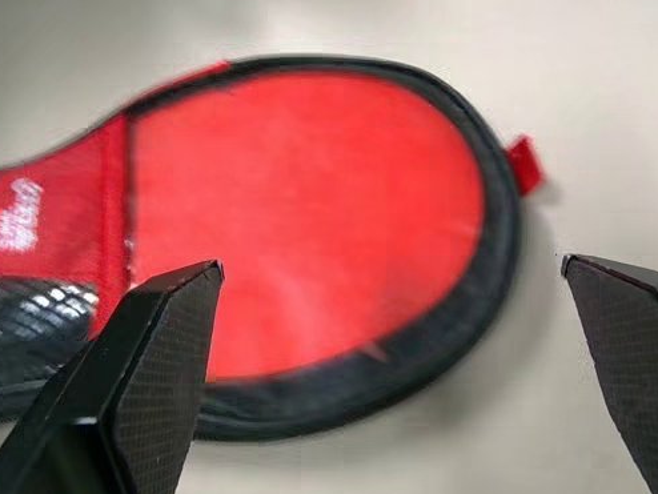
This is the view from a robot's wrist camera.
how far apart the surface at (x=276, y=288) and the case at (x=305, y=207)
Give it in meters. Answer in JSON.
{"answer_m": 0.036}
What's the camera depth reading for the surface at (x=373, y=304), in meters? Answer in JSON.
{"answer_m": 0.181}
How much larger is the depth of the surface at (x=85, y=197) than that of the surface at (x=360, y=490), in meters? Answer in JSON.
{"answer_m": 0.049}
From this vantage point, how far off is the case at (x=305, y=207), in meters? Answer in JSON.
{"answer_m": 0.203}
